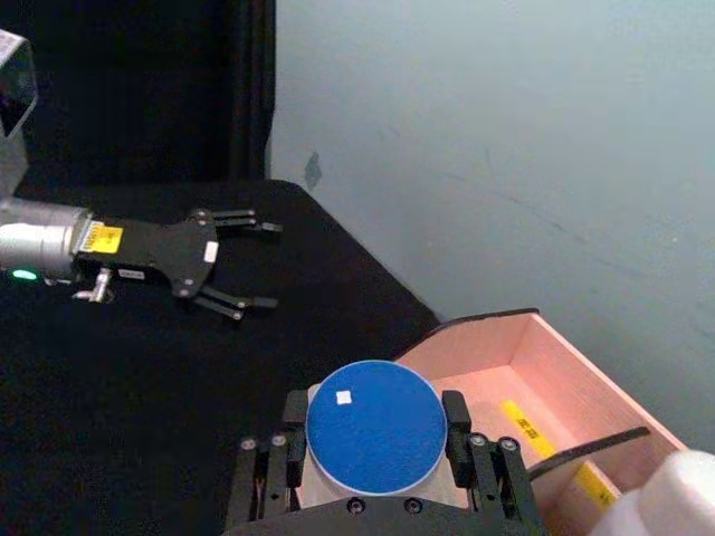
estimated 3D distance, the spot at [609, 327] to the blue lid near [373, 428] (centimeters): 30
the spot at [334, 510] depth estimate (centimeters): 10
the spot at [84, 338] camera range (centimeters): 43
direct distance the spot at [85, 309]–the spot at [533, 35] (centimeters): 52
